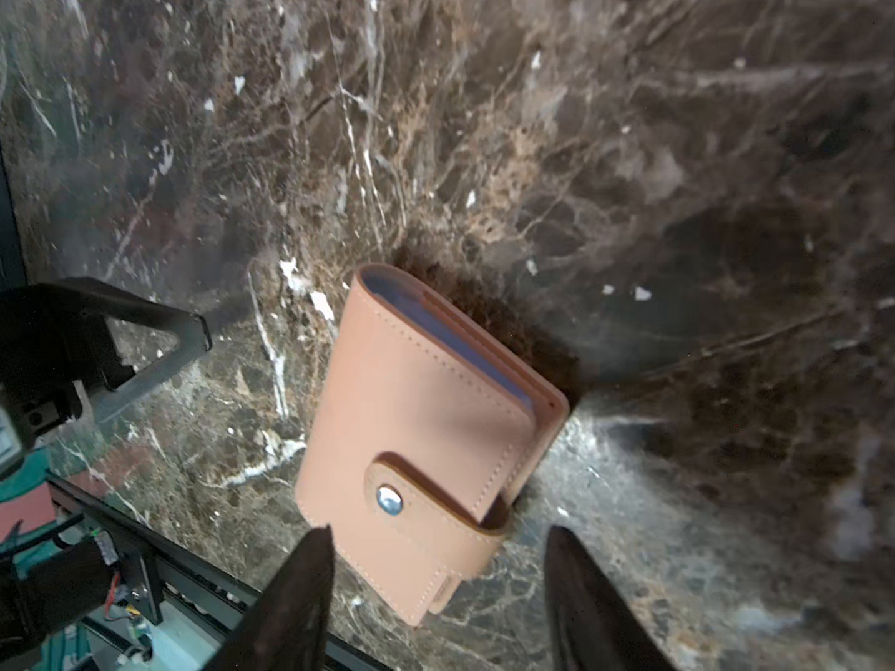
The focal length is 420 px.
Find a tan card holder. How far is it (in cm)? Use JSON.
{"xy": [437, 419], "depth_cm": 12.2}
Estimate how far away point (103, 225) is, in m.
0.31
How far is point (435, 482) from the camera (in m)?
0.13
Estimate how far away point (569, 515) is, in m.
0.13
